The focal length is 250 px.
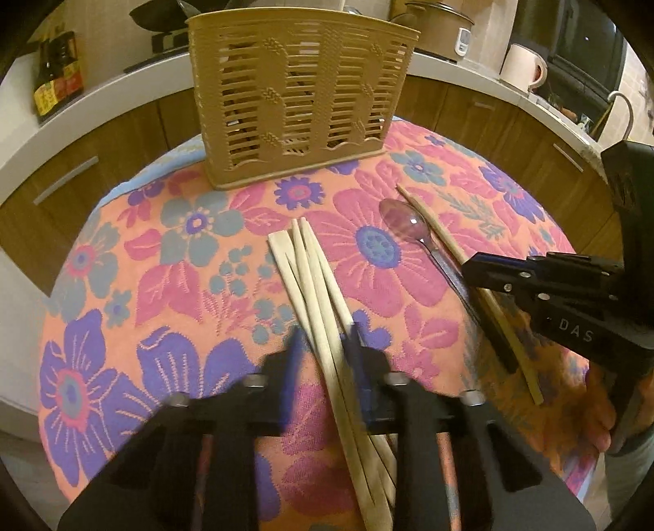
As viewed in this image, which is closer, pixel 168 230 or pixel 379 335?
pixel 379 335

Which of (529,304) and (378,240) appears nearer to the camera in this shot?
(529,304)

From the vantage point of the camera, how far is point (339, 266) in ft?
0.526

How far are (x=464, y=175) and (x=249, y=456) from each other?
0.319 meters

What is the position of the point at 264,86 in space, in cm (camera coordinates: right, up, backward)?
(-4.2, 12.7, -13.4)

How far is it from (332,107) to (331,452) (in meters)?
0.234

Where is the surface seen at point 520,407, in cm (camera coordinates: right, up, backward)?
(13.2, -9.3, -11.4)

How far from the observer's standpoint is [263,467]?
9.2 cm

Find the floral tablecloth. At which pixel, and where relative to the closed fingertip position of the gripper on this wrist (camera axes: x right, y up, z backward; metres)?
(164, 253), offset (-0.115, 0.047, -0.020)

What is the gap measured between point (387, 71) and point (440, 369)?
0.233m

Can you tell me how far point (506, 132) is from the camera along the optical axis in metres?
0.668

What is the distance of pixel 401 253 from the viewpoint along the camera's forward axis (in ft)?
0.567

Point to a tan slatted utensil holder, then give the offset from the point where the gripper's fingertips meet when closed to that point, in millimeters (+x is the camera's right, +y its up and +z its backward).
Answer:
(298,94), offset (-20, 164, -20)

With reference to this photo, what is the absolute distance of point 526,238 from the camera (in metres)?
0.208

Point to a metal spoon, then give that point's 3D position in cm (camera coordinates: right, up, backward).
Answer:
[402, 224], at (6.0, 3.6, -18.8)

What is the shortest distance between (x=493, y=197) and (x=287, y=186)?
23.2 centimetres

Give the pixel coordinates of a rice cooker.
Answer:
[442,25]

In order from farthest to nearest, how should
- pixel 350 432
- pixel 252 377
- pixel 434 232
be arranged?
pixel 434 232 → pixel 350 432 → pixel 252 377

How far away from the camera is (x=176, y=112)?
0.815ft

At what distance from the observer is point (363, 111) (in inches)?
7.50

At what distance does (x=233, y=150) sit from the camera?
0.169 metres

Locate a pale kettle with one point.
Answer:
(522, 65)
